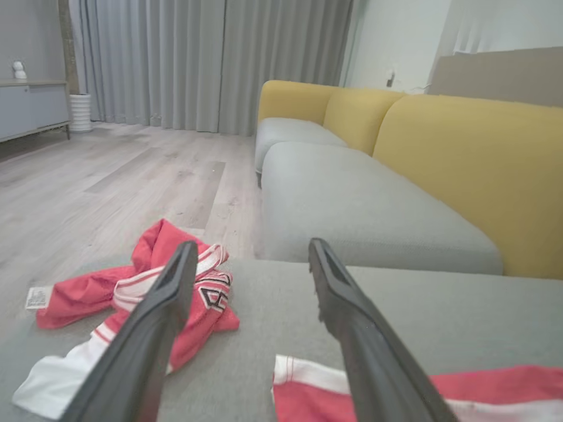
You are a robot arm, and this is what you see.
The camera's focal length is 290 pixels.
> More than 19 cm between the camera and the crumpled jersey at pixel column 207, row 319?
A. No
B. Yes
B
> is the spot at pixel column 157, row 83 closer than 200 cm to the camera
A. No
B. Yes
A
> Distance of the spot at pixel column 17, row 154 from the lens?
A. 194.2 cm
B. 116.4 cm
A
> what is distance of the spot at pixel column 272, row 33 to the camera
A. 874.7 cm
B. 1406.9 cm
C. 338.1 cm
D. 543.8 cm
C
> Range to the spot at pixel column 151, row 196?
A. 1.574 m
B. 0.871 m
A
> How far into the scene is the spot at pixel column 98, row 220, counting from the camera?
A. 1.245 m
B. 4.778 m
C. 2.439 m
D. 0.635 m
A
